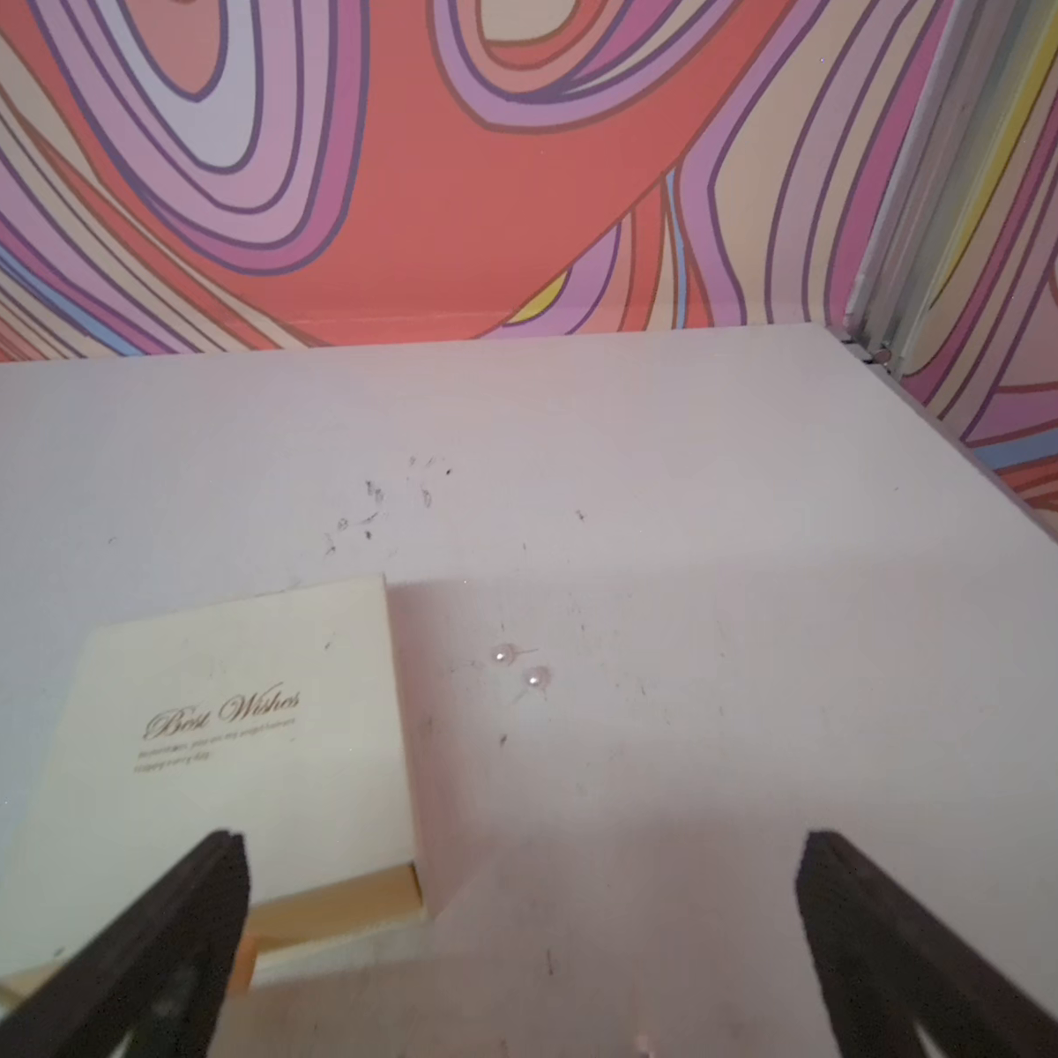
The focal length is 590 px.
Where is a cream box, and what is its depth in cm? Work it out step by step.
Pixel: (242, 759)
Endpoints: (23, 821), (408, 772)
Size in the image = sqrt((408 - 23)^2 + (821 - 772)^2) = 388 px
Actual size ≈ 9.0 cm
Depth = focal length * actual size / size in the image = 590 * 9.0 / 388 = 13.7 cm
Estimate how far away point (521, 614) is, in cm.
23.1
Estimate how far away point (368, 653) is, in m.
0.175
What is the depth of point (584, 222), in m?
0.405
